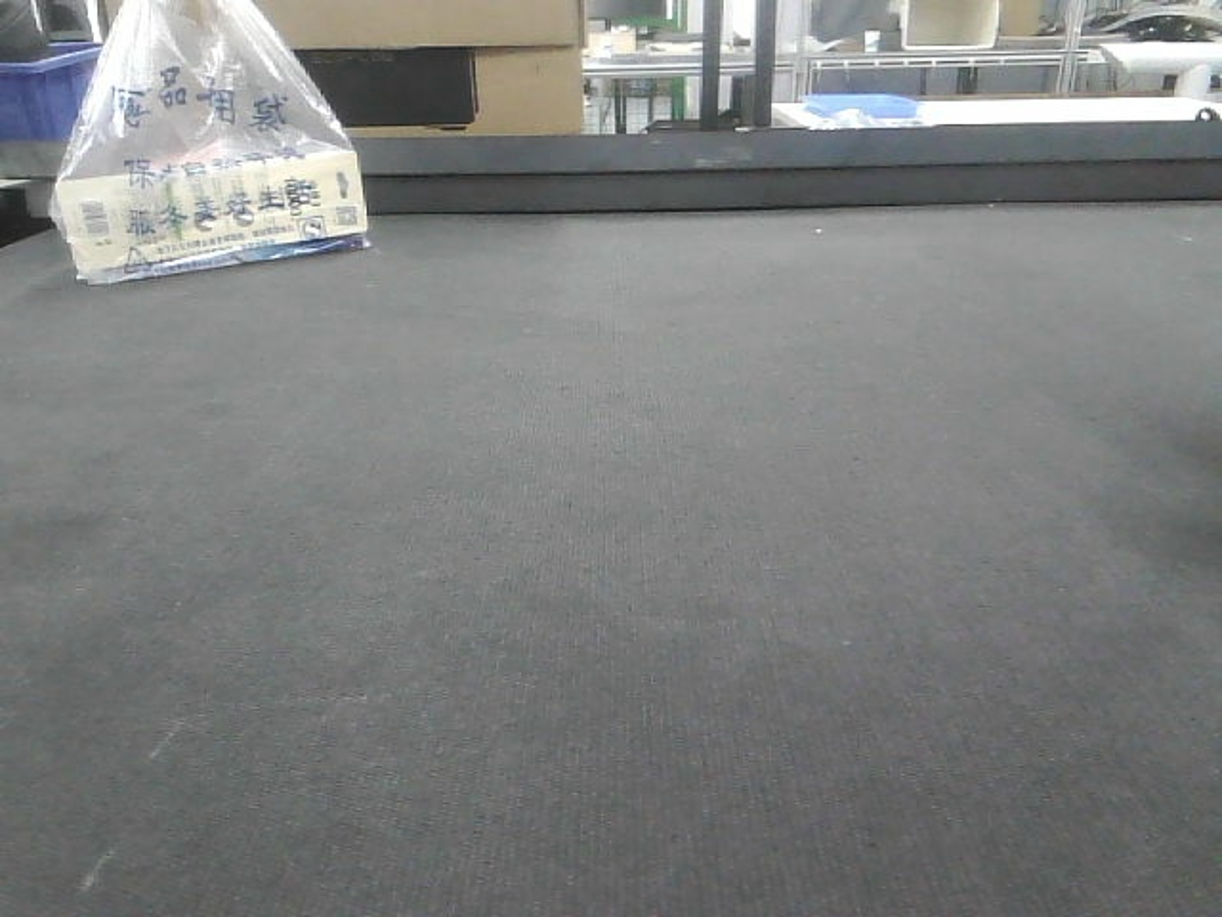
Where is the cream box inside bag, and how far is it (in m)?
(207, 214), 0.794 m
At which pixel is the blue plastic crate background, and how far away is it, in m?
(33, 106), 1.674 m
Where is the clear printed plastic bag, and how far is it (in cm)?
(170, 165), 76.5 cm
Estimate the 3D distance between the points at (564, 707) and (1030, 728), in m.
0.136
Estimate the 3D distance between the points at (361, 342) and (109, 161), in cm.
31.1
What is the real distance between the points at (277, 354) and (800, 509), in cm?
35.9
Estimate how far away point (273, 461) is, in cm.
44.6
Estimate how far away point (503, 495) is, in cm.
41.4
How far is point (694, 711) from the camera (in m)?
0.281
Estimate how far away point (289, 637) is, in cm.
32.0
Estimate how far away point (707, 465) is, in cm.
43.9
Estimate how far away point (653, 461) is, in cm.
45.0
